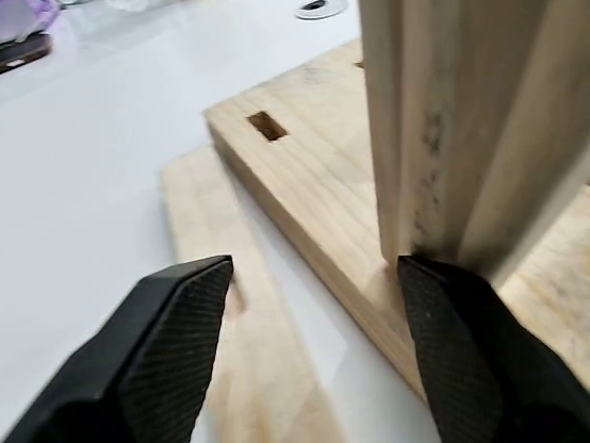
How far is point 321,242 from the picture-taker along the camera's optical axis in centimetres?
13.0

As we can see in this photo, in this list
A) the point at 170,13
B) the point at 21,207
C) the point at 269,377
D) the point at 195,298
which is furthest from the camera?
the point at 170,13

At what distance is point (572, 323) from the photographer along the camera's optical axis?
92 mm

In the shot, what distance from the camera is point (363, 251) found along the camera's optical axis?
123mm

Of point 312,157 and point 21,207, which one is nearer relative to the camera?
point 312,157

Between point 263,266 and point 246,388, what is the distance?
1.89 inches

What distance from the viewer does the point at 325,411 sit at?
0.311 ft

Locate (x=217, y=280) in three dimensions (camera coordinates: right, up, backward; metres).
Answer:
(-0.021, -0.017, -0.089)

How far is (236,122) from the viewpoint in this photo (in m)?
0.20

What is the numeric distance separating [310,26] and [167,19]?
0.23 metres

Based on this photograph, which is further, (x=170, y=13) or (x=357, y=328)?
(x=170, y=13)

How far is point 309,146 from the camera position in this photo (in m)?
0.17

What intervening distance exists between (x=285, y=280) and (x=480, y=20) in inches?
4.76

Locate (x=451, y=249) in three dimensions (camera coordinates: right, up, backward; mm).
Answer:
(40, -7, -80)

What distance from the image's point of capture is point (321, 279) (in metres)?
0.15

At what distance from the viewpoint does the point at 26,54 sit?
1.550 feet

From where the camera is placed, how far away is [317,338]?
5.01 inches

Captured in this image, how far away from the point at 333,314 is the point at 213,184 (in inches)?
3.81

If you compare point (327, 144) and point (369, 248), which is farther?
point (327, 144)

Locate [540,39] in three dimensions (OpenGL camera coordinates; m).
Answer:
(0.034, 0.025, -0.044)

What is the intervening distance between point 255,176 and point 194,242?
0.152 ft

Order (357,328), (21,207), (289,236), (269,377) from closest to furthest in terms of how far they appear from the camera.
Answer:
(269,377) → (357,328) → (289,236) → (21,207)

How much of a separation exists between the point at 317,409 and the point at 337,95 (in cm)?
16.9
